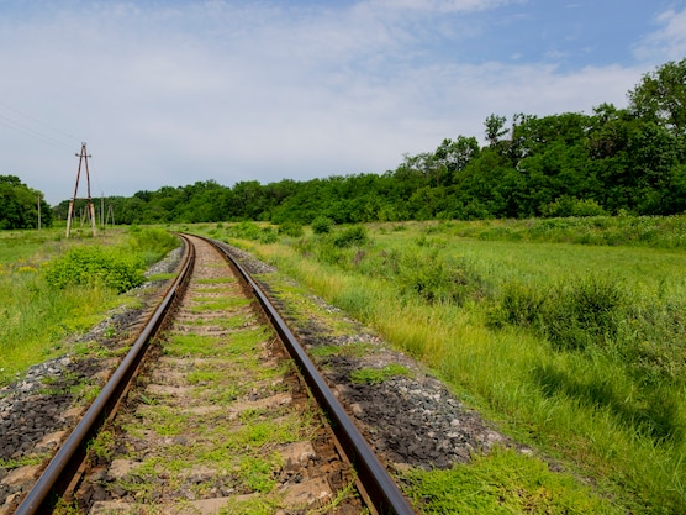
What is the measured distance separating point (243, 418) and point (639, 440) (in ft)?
10.8

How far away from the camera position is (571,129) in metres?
68.4

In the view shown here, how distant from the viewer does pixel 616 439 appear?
3.57m

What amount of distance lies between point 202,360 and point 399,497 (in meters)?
3.52

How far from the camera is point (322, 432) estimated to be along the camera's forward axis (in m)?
3.37

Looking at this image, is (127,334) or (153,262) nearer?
(127,334)

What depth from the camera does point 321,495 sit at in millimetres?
2671

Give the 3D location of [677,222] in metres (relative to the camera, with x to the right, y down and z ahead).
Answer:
(19.37, -2.00, 25.35)

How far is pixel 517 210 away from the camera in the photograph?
59219 millimetres

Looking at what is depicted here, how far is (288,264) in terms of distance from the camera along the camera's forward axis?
1554cm

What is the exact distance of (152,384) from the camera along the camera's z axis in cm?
444

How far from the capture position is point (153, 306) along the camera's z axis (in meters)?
8.28

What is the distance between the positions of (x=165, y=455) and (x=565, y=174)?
61073 millimetres

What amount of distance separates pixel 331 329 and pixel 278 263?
9.82 metres

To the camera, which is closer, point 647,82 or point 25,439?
point 25,439

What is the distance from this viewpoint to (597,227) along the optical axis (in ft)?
97.4

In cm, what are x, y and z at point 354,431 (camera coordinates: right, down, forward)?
(8, 127, 311)

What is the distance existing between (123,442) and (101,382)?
1502 mm

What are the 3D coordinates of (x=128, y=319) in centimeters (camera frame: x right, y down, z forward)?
(-380, 109, 744)

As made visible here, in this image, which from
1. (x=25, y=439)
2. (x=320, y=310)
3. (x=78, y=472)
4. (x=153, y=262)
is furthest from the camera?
(x=153, y=262)

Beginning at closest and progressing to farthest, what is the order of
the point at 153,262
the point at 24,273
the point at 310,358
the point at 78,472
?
the point at 78,472, the point at 310,358, the point at 24,273, the point at 153,262

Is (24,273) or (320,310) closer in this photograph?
(320,310)

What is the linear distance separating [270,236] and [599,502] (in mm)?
30731
